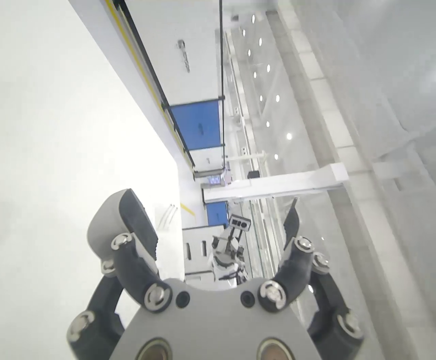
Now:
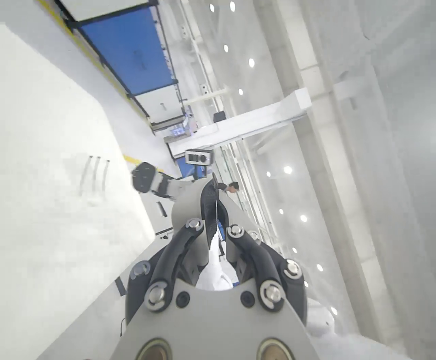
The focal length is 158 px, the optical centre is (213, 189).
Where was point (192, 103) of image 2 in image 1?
[232, 160]
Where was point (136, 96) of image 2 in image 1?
[190, 151]
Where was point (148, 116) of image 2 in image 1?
[194, 165]
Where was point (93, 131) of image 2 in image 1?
[170, 185]
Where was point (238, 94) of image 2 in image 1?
[273, 158]
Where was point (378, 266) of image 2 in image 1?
out of view
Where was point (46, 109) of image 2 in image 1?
[154, 170]
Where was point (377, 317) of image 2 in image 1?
out of view
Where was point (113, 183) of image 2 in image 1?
[173, 225]
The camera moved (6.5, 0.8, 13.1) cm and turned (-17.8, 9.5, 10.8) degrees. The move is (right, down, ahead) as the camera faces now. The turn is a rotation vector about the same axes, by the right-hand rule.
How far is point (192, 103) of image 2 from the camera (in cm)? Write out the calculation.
Match in image 1: (232, 160)
Lens distortion: small
Without the rotation = (232, 160) rotated by (17.8, -9.5, -10.8) degrees = (195, 104)
Disparity in x = 195 - 192 = 3 px, too small to triangulate
Depth ≈ 454.3 cm
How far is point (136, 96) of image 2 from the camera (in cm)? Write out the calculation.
Match in image 1: (190, 151)
Lens distortion: small
Without the rotation = (190, 151) rotated by (17.8, -9.5, -10.8) degrees = (144, 99)
Disparity in x = 144 - 136 = 8 px, too small to triangulate
Depth ≈ 288.3 cm
